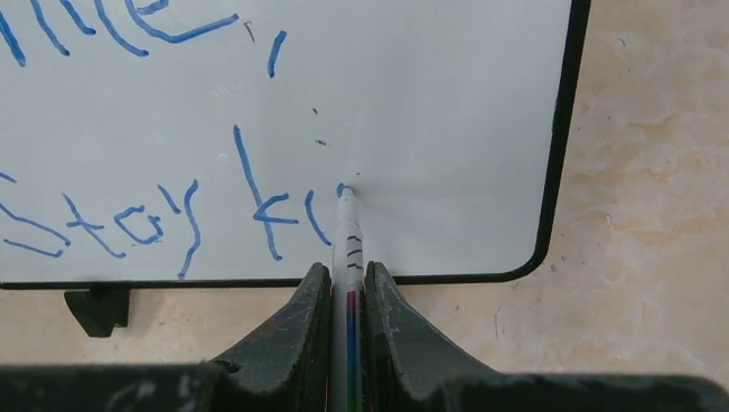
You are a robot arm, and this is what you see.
1. Taking 9 cm as the threshold, is the spot at (132,219) beyond it from the camera? (Y/N)
Y
2. What depth does the camera see the spot at (173,142) at?
~19.9 cm
3. Work out how far the spot at (553,168) is from the camera's viewpoint.
~18.9 cm
4. Say the depth of the spot at (184,22).
~16.6 cm
